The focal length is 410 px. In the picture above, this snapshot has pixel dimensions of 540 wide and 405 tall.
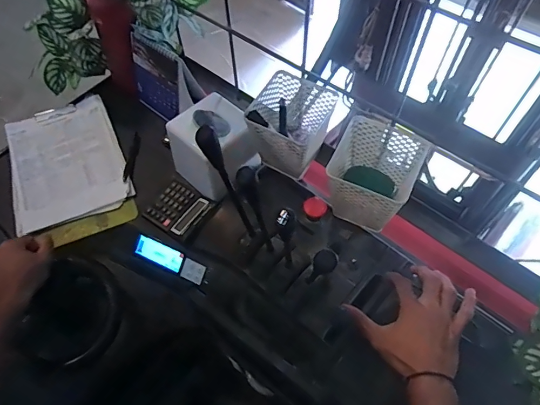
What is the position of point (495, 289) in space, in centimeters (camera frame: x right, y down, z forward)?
(40.9, 15.8, 77.7)

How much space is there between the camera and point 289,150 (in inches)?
26.99

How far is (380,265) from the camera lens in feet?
2.174

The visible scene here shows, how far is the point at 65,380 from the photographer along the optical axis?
648mm

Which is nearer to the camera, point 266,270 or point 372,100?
point 266,270

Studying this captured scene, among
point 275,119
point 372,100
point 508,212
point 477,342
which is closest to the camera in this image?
point 477,342

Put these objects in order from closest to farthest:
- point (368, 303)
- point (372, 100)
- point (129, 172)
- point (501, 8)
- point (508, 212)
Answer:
1. point (368, 303)
2. point (129, 172)
3. point (501, 8)
4. point (372, 100)
5. point (508, 212)

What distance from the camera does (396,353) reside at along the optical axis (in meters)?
0.530

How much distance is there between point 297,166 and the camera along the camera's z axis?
2.320ft

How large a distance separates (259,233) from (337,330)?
7.42 inches

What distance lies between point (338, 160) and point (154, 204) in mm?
364

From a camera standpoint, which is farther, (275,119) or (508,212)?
(508,212)

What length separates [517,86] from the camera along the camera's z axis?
57.66 inches

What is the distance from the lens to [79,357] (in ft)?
2.164

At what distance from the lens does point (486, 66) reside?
1.522 m

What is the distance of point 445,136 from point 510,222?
0.604 m

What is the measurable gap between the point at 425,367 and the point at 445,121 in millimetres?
1423

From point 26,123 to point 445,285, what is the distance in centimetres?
90.7

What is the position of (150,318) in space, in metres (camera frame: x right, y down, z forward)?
(-0.212, 0.206, 0.710)

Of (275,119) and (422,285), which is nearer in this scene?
(422,285)

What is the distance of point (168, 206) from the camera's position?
783 millimetres

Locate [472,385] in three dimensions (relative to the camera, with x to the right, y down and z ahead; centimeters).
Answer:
(26.7, 24.4, 56.5)

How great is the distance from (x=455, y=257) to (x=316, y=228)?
0.998 feet
